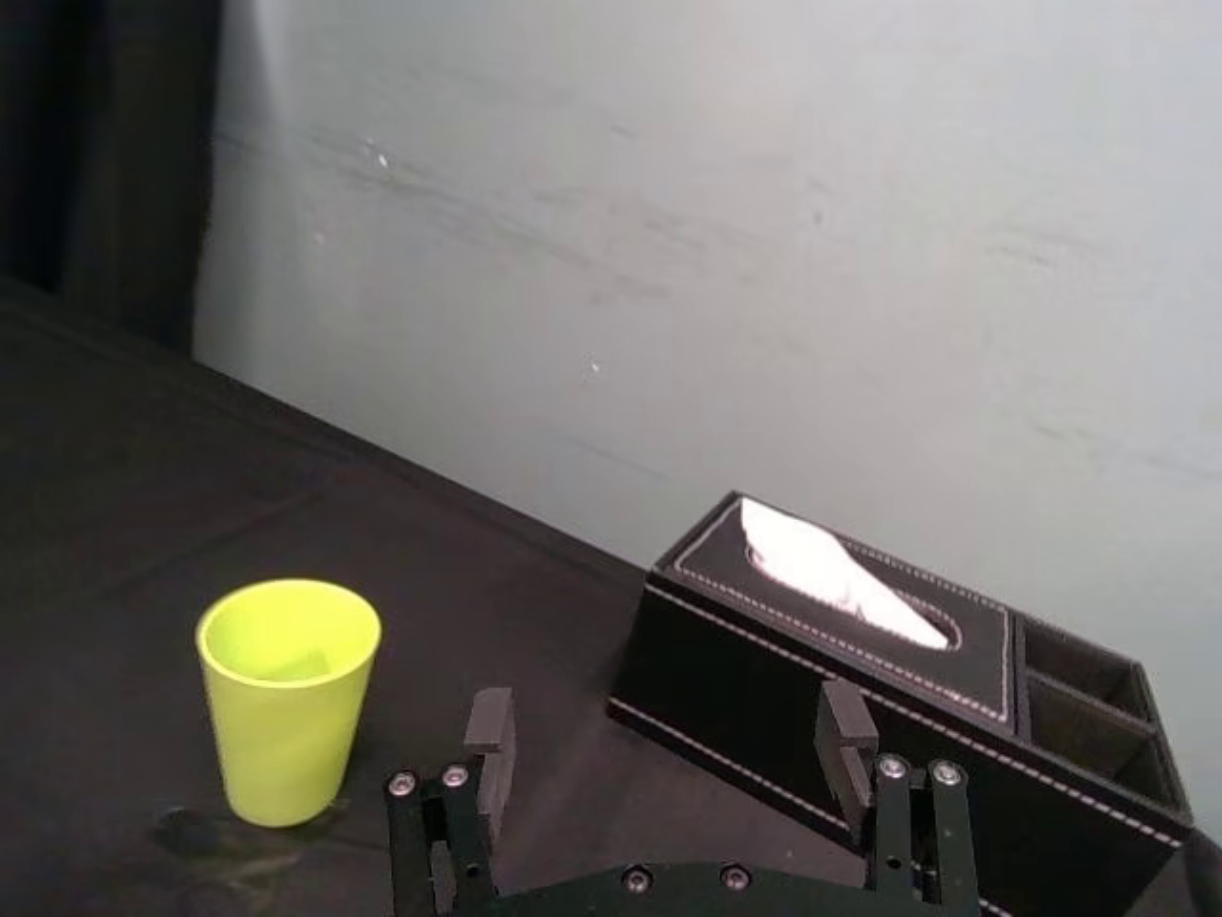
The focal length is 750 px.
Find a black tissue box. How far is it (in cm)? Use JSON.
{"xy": [1045, 715], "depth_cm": 36.0}
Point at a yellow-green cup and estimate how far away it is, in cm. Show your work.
Pixel: (287, 648)
Edges: (277, 581), (322, 810)
Apparent span = √((322 − 277)² + (810 − 581)²) = 233 px
Real span ≈ 9.4 cm
Depth = focal length × real span ÷ apparent span = 750 × 9.4 ÷ 233 = 30.3 cm
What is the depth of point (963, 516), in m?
0.683
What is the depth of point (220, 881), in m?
0.274
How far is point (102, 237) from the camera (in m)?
0.857
